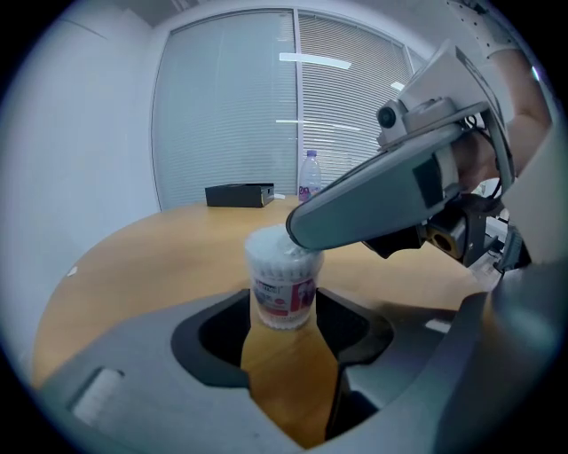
**Question:** How far would I have to move to get from the container located at (x=282, y=289) to the point at (x=233, y=138) in a straight line? Roughly is fine.
**Answer:** 95 centimetres

**Question:** How far would I have to move to get from the point at (x=200, y=207) to the point at (x=193, y=293) in a straight line? Roughly is fine.
**Answer:** 50 centimetres

**Question:** How far would I have to move to get from the point at (x=367, y=236) to the point at (x=390, y=301) in a straight line? Roughly is fine.
**Answer:** 13 centimetres

**Question:** How far would I have to move to get from the point at (x=387, y=271) to the point at (x=170, y=282) in a straight line? Roughly is fine.
**Answer:** 30 centimetres

